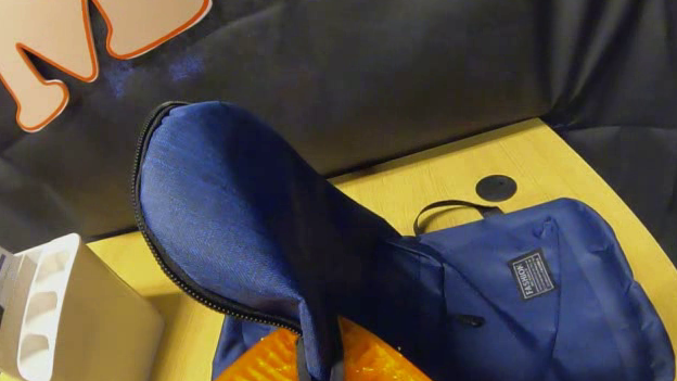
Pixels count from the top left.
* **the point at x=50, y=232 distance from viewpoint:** 20 in.
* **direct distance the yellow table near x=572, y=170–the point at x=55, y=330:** 26 in.
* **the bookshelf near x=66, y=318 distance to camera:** 10 in.
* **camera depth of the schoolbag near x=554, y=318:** 9 in.
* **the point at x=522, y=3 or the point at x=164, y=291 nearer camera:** The point at x=522, y=3.
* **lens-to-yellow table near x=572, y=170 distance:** 16 in.
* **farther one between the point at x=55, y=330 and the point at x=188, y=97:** The point at x=188, y=97.
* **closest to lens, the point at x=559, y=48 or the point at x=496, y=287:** The point at x=496, y=287.
